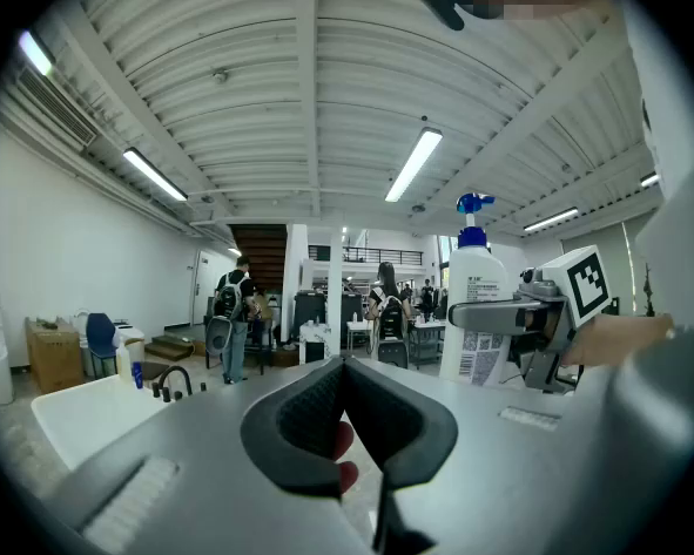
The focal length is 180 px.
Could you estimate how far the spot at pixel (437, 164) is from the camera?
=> about 1.86 m
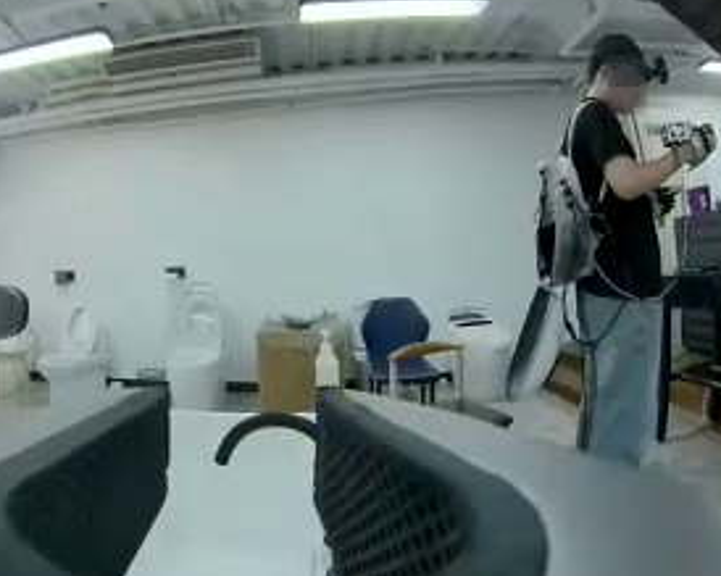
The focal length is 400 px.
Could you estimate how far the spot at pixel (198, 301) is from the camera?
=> about 2.99 m
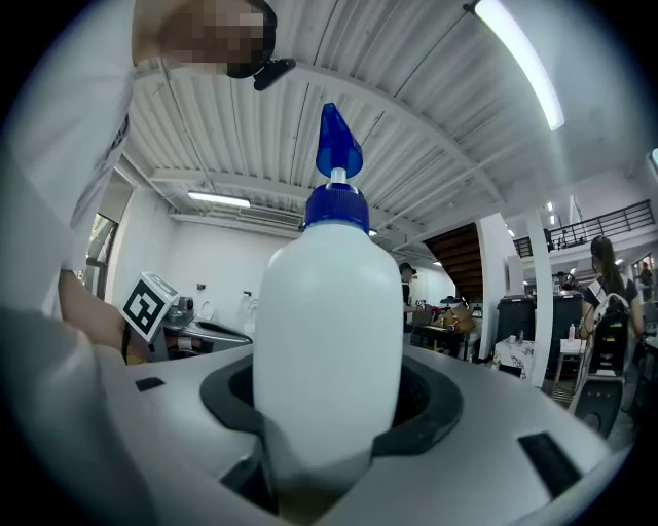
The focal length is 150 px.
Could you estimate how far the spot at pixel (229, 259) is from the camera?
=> about 3.27 m
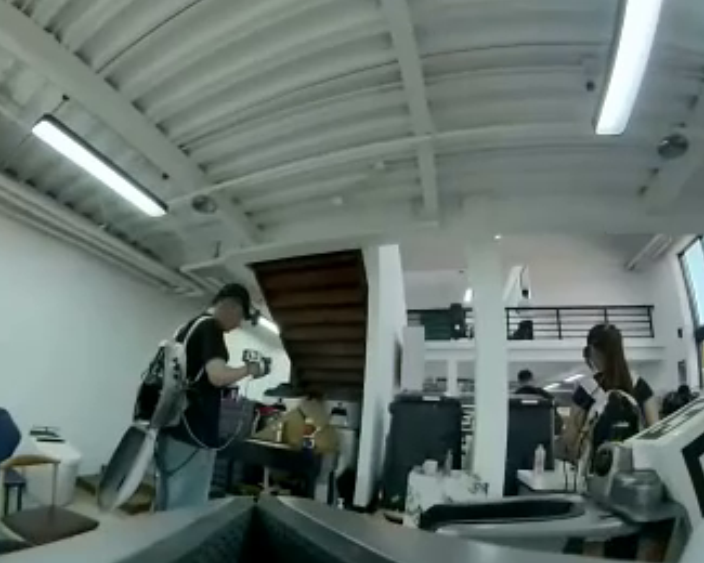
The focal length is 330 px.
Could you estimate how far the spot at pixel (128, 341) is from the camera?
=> about 3.21 m
